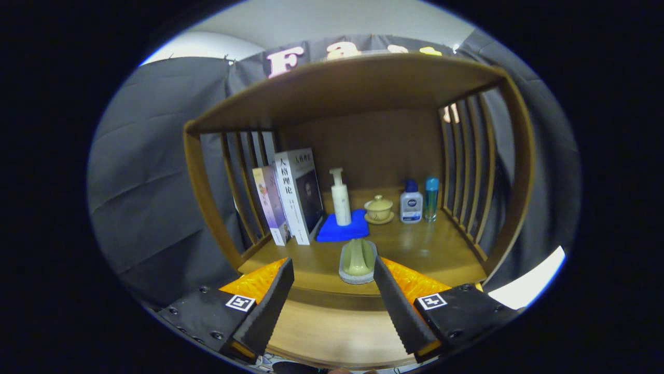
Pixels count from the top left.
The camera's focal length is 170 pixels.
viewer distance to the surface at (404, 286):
9.0 cm
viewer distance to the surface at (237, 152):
37.1 cm
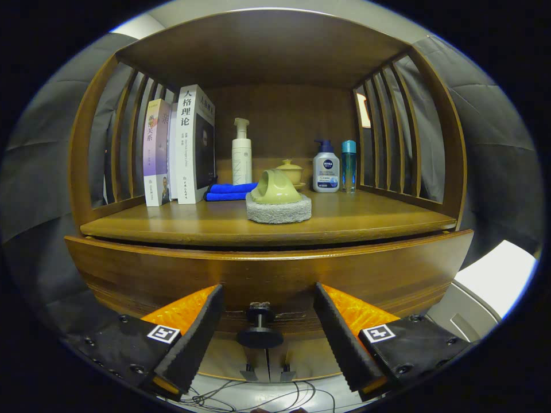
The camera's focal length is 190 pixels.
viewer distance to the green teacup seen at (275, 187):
19.9 cm
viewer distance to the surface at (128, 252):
12.9 cm
